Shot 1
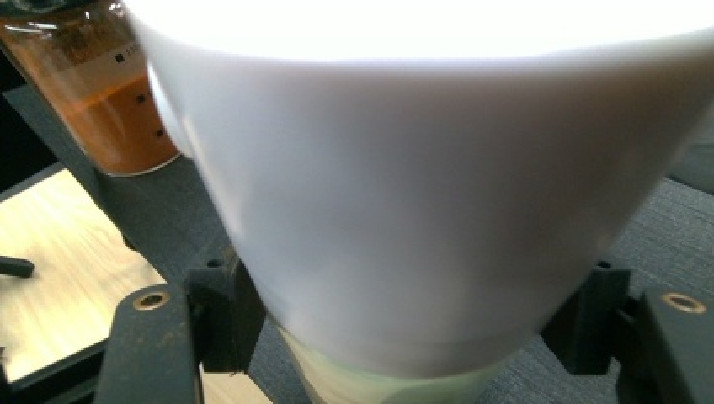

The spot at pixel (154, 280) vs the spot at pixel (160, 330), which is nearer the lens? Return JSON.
{"value": "spot at pixel (160, 330)"}
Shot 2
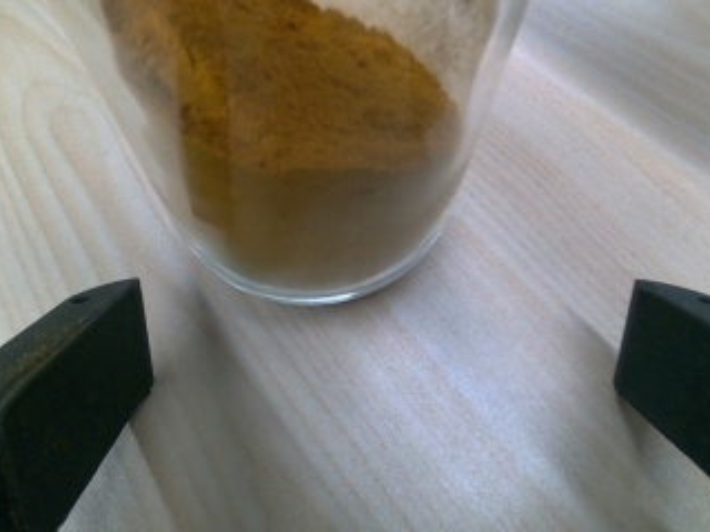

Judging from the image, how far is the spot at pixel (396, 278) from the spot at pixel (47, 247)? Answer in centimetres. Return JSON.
{"value_cm": 9.4}
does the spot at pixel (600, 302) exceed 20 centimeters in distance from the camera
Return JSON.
{"value": false}
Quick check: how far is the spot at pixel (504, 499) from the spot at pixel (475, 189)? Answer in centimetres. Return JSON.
{"value_cm": 8.0}
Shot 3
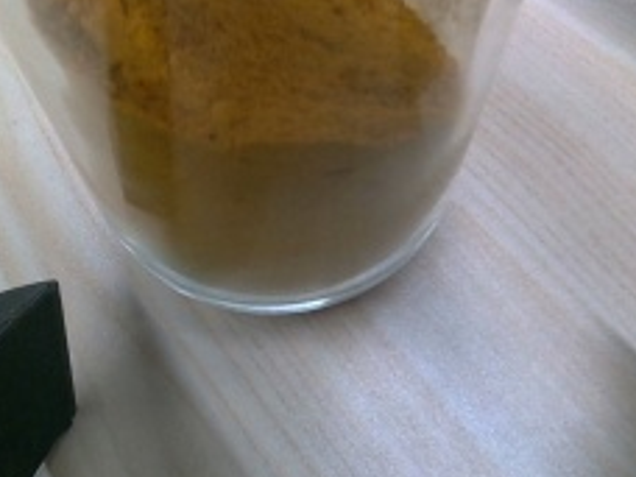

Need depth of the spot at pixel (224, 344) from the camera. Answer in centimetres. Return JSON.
{"value_cm": 11.9}
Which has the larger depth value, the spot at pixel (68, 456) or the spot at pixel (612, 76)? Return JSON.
{"value": "spot at pixel (612, 76)"}
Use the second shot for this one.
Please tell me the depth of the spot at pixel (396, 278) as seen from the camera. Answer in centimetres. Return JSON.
{"value_cm": 12.3}
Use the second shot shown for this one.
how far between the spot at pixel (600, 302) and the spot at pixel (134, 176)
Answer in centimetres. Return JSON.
{"value_cm": 13.2}
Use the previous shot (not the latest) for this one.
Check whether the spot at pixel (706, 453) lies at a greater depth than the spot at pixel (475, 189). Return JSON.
{"value": false}
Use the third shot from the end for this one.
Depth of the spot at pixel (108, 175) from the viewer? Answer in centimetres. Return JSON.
{"value_cm": 20.3}
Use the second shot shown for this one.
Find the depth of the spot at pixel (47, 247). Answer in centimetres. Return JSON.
{"value_cm": 12.8}
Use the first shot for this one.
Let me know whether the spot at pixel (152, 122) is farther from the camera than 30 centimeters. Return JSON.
{"value": false}
